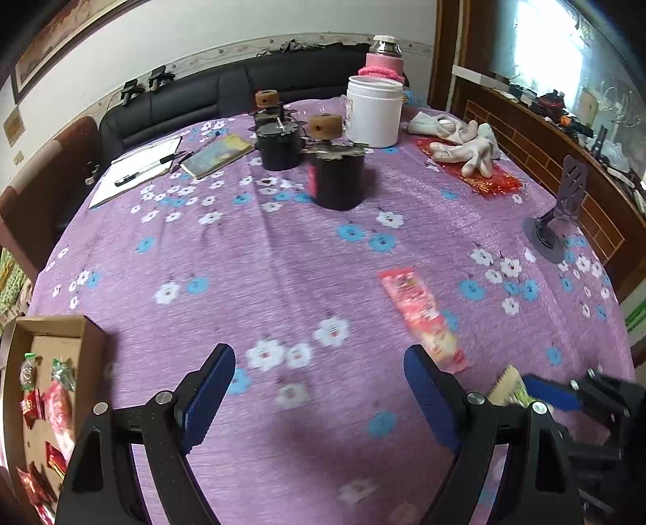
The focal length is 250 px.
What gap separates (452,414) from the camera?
0.204ft

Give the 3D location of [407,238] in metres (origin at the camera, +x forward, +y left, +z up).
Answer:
(0.223, -0.084, 0.038)

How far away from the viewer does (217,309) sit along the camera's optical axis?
18.6 cm

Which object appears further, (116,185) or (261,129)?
(116,185)

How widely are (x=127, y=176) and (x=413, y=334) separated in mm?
509

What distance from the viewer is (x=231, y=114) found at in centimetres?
99.5

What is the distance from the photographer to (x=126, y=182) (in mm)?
325

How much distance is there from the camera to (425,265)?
8.14 inches

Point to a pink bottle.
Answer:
(383, 56)

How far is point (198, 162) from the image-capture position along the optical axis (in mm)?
324

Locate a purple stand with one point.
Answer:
[561, 210]

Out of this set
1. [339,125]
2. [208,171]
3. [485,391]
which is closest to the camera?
[485,391]

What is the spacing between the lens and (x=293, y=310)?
185mm

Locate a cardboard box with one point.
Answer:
(60, 329)

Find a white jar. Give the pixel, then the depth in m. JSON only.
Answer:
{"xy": [373, 111], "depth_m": 0.283}

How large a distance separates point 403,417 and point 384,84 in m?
0.390

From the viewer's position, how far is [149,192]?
0.985 ft

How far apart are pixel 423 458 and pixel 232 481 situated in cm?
12.5

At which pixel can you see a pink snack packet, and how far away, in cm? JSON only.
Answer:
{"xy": [424, 319], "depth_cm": 16.4}

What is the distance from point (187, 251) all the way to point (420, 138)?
1.286 ft

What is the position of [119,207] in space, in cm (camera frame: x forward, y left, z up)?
(28.5, 31.5, 11.2)

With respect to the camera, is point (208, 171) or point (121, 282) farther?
point (208, 171)
